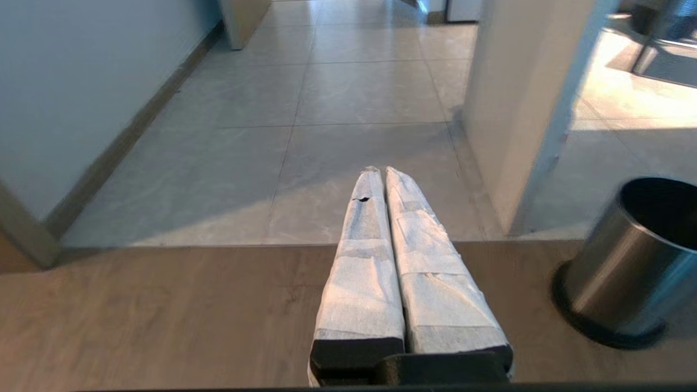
Prompt: The surface at (568, 314): more than 50 cm from the lens or not? Write 1 for yes and 0 for no.
Response: 1

Prompt: Which of the two, the surface at (636, 183) or the surface at (55, 285), is further from the camera?
Response: the surface at (55, 285)

Prompt: Tell me how far into the scene the surface at (599, 96) sits, measured from the camera.
Response: 154.6 cm

Prompt: What is the Euclidean distance between the surface at (195, 85) and the surface at (37, 261)?
Response: 107.3 cm

Prompt: From the surface at (55, 285), how far is the surface at (599, 96)?
Response: 202.2 cm

Prompt: What is the distance between the camera and the surface at (432, 163)?
Response: 123.8 cm

Prompt: How far off is the surface at (195, 85) from whoever took this picture?
Response: 174.9 cm

Prompt: So how far away from us is the surface at (37, 261) in this picture?
Response: 93.3 cm

